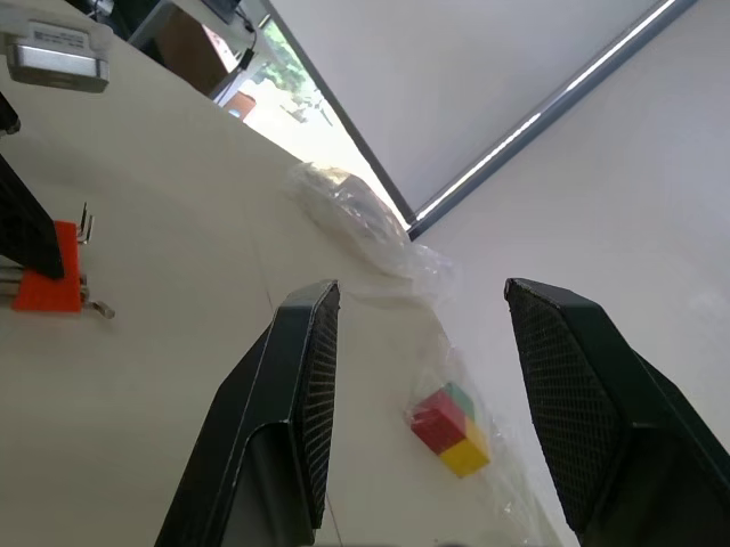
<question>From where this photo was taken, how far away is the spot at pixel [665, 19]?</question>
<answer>The depth is 78.5 cm.</answer>
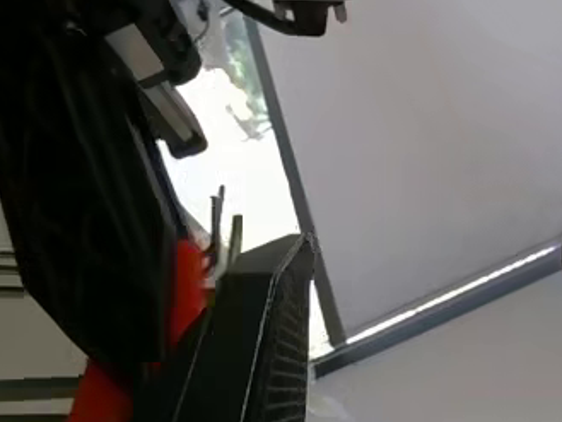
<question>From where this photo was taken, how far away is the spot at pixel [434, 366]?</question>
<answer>The depth is 81.3 cm.</answer>
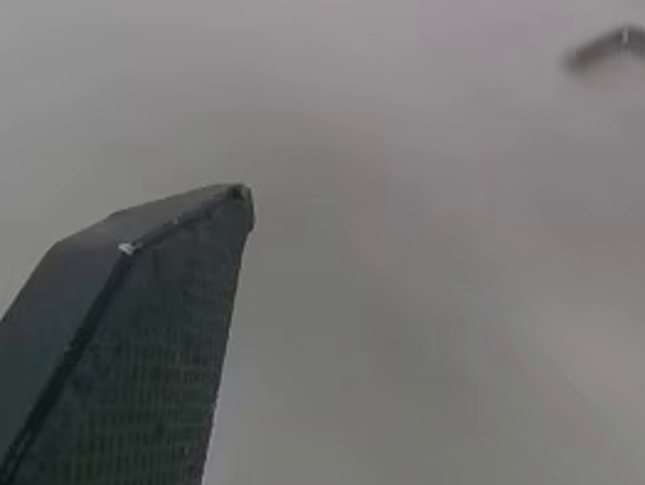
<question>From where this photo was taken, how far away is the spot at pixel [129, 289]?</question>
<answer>The depth is 7.7 cm.</answer>
